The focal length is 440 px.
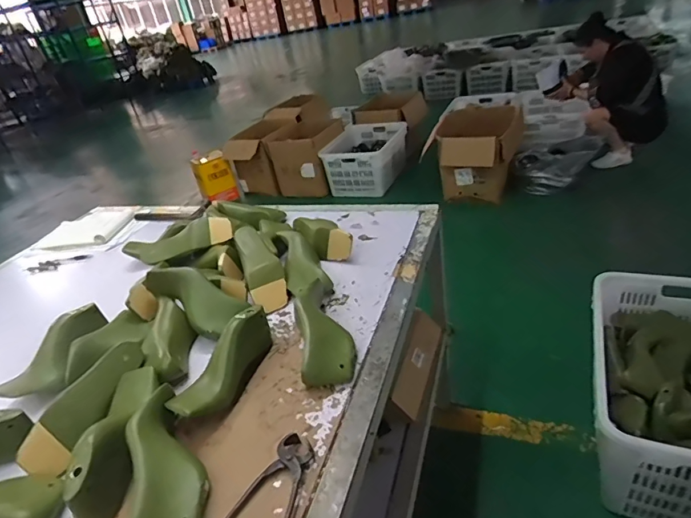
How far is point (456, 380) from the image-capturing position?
4.476 feet

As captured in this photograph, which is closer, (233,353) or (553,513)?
(233,353)

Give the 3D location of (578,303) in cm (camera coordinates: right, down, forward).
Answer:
(68.8, 13.3, 132.5)

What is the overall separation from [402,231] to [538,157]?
1.846 metres

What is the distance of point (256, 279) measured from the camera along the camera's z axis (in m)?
0.842

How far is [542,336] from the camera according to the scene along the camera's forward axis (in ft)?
4.398

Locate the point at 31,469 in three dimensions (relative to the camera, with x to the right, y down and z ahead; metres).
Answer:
(-0.424, 0.285, 0.581)

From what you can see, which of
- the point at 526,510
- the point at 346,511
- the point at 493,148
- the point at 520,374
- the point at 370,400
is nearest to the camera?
the point at 346,511

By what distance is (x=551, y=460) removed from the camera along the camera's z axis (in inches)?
49.72

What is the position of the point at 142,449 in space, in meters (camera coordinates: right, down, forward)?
(-0.247, 0.232, 0.527)

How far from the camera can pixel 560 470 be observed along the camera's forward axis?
4.082 feet

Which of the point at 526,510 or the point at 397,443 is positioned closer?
the point at 397,443

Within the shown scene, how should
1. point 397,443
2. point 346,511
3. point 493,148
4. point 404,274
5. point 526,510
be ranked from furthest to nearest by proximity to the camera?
point 493,148 > point 526,510 > point 397,443 > point 404,274 > point 346,511

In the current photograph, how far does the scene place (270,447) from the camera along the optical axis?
57.9cm

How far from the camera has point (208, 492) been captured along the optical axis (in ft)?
1.734

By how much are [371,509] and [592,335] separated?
86.6cm

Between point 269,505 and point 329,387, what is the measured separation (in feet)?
0.595

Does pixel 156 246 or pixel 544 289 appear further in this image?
pixel 544 289

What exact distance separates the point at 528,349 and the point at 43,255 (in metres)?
1.413

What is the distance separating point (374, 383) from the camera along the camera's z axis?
0.646 meters

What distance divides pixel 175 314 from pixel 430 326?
0.680 meters

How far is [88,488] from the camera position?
49.9 centimetres

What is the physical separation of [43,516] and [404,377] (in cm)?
73.4
